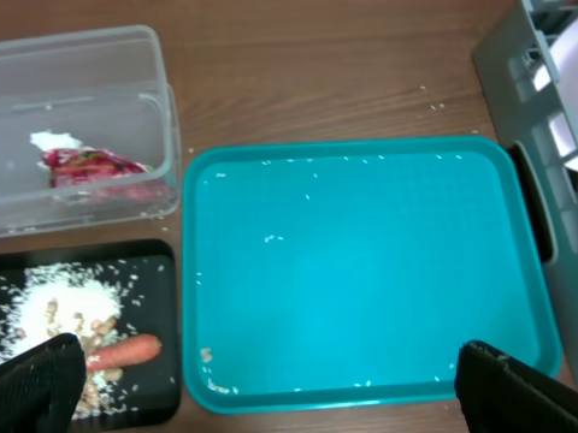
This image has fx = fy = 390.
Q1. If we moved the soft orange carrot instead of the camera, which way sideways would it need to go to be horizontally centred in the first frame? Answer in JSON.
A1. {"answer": "right"}

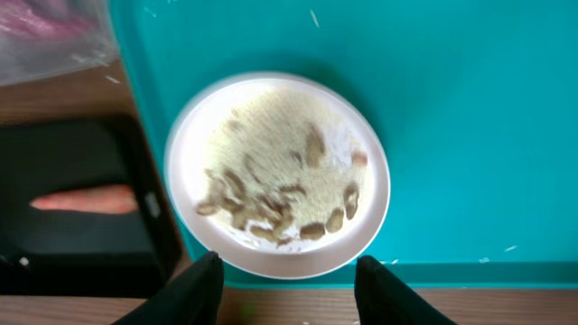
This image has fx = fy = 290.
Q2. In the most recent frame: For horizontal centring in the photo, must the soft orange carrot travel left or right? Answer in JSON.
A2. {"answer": "right"}

